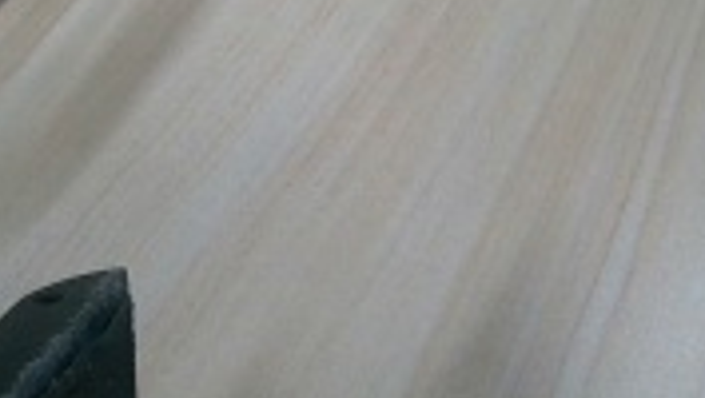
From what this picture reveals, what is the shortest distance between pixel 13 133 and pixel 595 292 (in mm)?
102

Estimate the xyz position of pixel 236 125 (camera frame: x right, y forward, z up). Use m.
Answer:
(-0.020, 0.152, 0.013)

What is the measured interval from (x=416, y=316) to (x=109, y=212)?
53mm

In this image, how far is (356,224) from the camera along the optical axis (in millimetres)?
148

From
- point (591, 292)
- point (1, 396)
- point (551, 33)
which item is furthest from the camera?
point (551, 33)

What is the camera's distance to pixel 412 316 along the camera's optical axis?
14.2cm

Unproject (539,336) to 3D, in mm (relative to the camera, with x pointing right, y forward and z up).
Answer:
(32, 144, -23)

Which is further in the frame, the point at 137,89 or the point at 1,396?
the point at 137,89

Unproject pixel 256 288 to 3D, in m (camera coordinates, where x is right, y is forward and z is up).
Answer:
(-0.015, 0.140, -0.015)

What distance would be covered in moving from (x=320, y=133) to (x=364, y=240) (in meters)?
0.022

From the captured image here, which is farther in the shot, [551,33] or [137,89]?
[551,33]

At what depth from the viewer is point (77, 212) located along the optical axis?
0.140 meters

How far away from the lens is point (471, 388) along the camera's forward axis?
0.454 ft

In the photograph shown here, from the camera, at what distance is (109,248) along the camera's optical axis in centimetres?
13.8

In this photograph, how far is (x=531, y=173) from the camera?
0.520ft

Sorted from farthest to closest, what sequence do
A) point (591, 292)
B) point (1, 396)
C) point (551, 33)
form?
point (551, 33), point (591, 292), point (1, 396)

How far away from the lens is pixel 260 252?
143 millimetres

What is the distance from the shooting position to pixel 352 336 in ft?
0.455

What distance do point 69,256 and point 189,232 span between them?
1.9 cm

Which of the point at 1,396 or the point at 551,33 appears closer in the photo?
the point at 1,396

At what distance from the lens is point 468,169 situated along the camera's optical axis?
0.156m

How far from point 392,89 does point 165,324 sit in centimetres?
6.0
